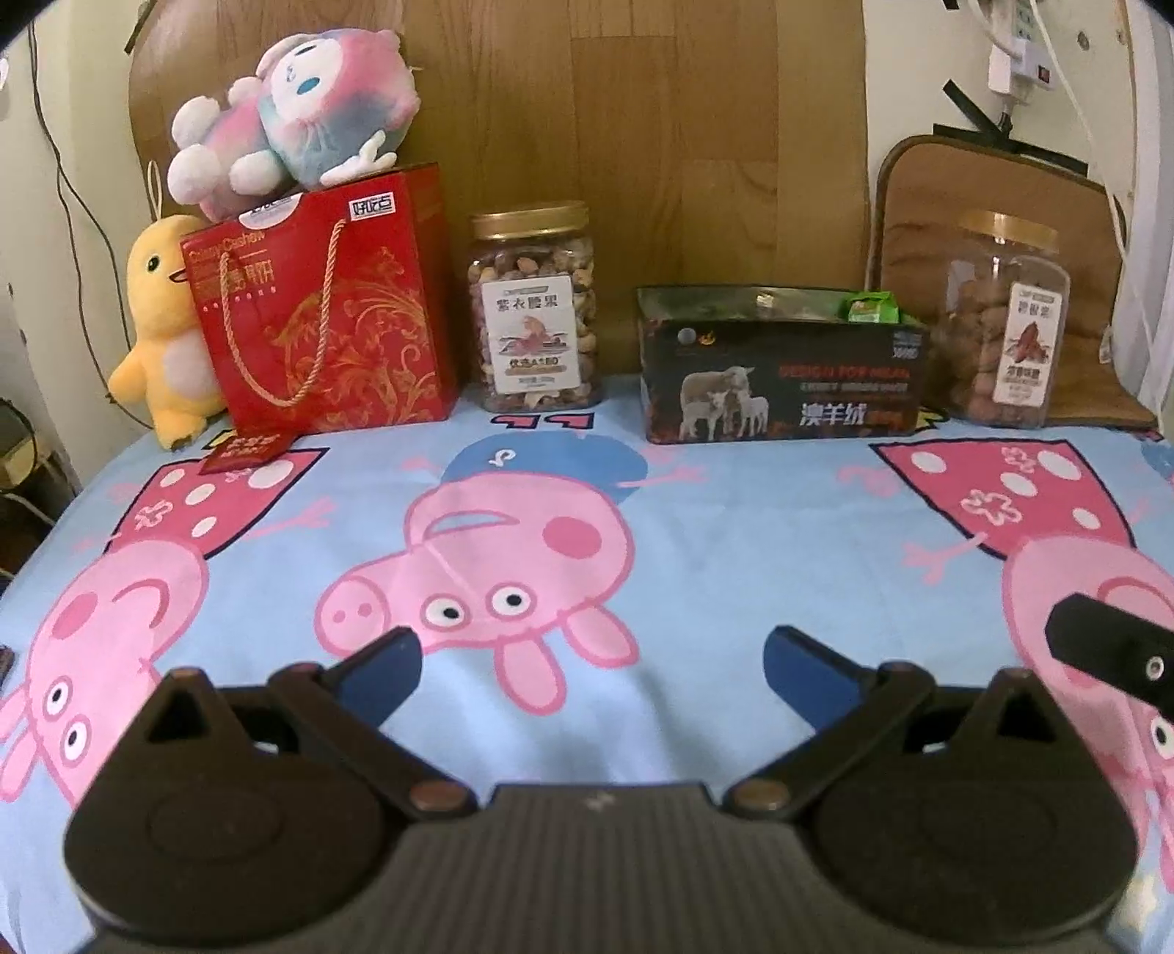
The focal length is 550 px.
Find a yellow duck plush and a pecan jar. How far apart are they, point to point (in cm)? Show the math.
Yellow duck plush: pixel (169, 372), depth ≈ 36.8 cm
Pecan jar: pixel (532, 263), depth ≈ 34.8 cm
Gap across the image ≈ 34.7 cm
Depth gap = 36.8 − 34.8 = 2.0 cm
Straight-line distance = √(gap across the image² + depth gap²) = √(34.7² + 2.0²) = 34.8 cm
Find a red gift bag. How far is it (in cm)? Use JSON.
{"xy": [320, 296], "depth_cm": 33.9}
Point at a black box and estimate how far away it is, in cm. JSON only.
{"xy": [735, 362], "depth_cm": 32.0}
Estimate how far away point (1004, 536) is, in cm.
24.8
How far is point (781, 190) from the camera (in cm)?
41.0
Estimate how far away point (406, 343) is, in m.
0.37
